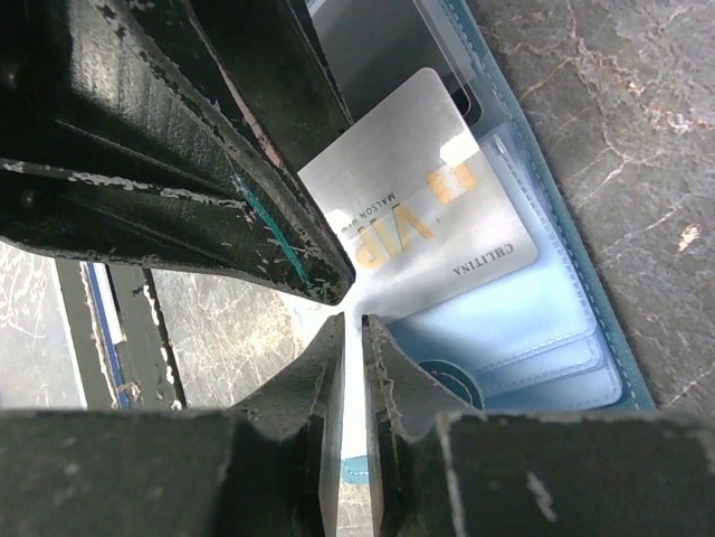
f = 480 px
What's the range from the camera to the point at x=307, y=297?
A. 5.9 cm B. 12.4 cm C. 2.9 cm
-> B.
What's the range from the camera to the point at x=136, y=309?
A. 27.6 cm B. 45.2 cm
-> A.
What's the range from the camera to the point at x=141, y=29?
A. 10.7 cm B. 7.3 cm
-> B.
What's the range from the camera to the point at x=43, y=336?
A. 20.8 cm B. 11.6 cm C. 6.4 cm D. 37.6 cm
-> D.
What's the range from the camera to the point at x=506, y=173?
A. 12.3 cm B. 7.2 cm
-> A.
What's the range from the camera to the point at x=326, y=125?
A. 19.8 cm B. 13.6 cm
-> B.
